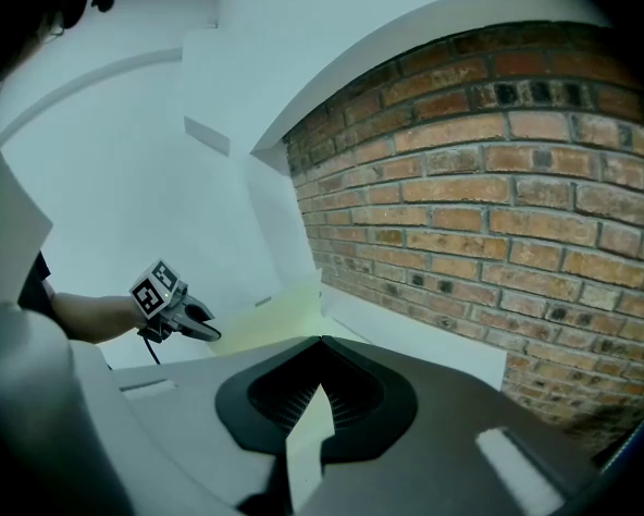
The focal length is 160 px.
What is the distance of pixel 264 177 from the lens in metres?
0.62

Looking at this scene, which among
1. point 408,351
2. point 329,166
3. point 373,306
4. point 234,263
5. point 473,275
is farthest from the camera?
point 234,263

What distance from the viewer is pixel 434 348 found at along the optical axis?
1.163 feet

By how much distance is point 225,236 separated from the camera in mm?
684

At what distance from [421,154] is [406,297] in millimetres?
394

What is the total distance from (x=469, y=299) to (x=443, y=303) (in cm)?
7.2

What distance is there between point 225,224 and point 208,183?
0.666 ft

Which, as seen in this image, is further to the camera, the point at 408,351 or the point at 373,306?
the point at 373,306

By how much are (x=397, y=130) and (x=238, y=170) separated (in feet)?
1.98

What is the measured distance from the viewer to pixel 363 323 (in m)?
0.52

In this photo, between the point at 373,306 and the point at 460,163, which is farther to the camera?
the point at 373,306

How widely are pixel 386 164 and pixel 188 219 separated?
77.4 centimetres

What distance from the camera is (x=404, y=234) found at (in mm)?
398

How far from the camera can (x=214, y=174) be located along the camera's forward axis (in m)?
0.62

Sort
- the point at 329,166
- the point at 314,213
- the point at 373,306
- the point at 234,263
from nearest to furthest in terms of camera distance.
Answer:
the point at 329,166
the point at 373,306
the point at 314,213
the point at 234,263

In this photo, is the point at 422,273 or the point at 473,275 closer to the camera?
the point at 473,275

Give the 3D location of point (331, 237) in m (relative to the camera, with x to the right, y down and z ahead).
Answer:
(0.036, -0.079, 0.634)

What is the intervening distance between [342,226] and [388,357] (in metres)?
0.52

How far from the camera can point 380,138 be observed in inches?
13.11

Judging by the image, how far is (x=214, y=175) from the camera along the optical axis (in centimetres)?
61.8

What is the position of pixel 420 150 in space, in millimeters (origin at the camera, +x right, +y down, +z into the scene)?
(209, -229, 281)

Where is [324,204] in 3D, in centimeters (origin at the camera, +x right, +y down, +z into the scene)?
(1.0, -19.9, 58.6)

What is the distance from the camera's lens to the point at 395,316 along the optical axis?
508 millimetres
